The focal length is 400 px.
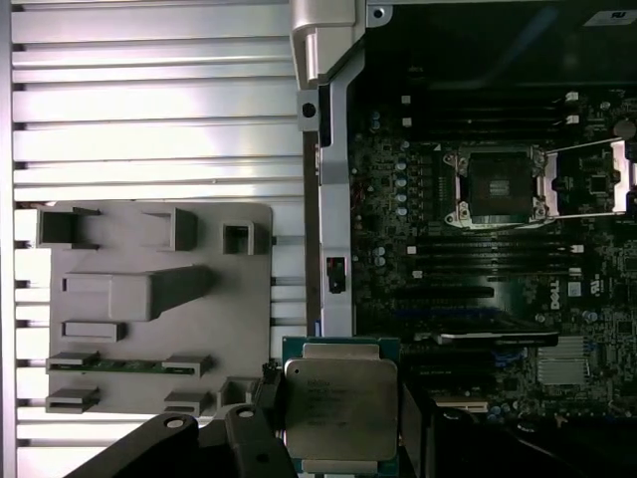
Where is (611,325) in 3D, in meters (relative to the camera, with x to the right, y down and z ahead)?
(0.274, 0.073, 0.362)

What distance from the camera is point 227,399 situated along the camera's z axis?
0.35 meters

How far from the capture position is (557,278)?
0.36 meters

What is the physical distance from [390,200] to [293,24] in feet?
0.60

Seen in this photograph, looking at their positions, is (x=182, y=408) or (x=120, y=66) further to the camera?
(x=120, y=66)

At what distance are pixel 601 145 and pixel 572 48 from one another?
0.385 feet

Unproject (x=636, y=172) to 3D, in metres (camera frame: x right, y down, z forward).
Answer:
(0.247, -0.057, 0.301)

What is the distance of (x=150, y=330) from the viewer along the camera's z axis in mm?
384

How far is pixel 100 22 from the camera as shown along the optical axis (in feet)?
1.28

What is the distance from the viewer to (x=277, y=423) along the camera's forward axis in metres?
0.13

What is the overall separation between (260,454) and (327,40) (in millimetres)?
210

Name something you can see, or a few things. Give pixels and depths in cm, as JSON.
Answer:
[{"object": "cpu", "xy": [340, 403], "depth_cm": 14.3}, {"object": "grey fixture plate", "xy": [150, 300], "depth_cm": 24.6}]

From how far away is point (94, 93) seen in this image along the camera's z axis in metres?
0.39

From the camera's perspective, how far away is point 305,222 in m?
0.37

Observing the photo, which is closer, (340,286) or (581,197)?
(340,286)

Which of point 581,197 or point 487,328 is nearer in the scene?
point 487,328

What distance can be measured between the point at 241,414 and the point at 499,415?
33.2 centimetres

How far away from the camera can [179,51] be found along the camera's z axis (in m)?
0.39
